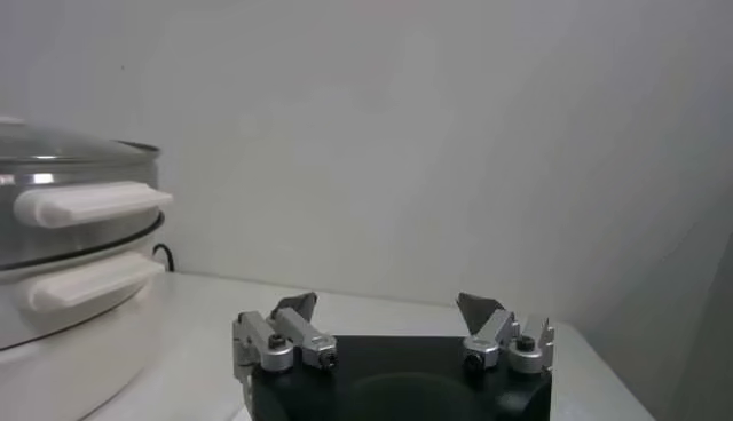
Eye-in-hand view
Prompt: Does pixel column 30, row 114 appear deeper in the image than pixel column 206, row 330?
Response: Yep.

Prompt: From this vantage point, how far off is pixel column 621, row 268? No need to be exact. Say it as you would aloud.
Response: Five hundred fifty-eight millimetres.

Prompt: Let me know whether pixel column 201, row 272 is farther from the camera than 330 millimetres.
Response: Yep.

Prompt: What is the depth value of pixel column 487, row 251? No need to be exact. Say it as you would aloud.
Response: Five hundred seventy-three millimetres.

